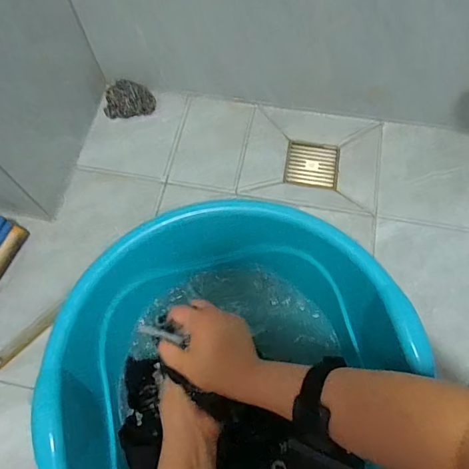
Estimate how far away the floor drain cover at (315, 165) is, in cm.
81.3
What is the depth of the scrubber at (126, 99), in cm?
84.7
